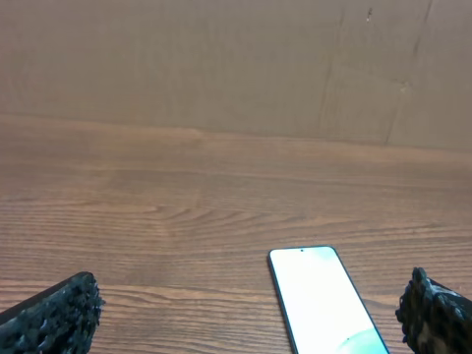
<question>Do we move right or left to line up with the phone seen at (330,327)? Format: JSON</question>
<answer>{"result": "right"}</answer>
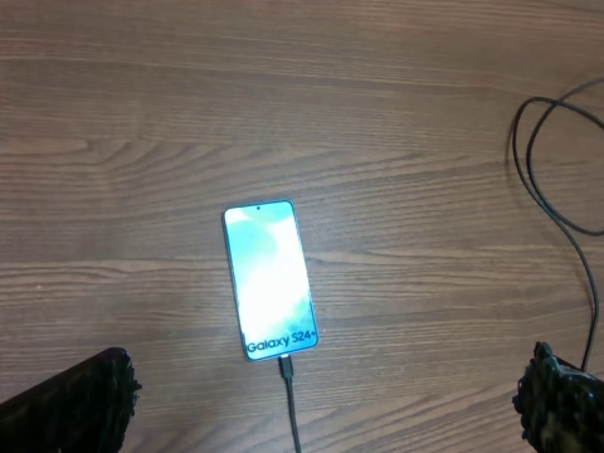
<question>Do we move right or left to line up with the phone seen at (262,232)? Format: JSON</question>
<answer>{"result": "left"}</answer>
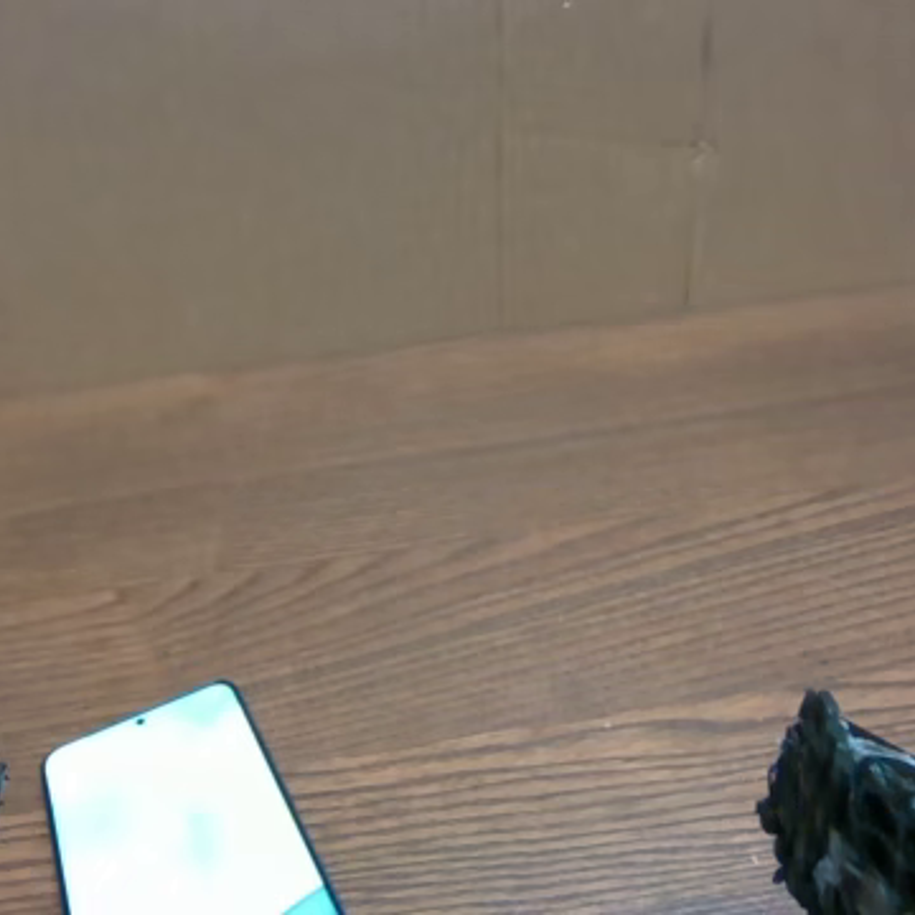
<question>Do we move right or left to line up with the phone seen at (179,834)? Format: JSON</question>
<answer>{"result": "left"}</answer>
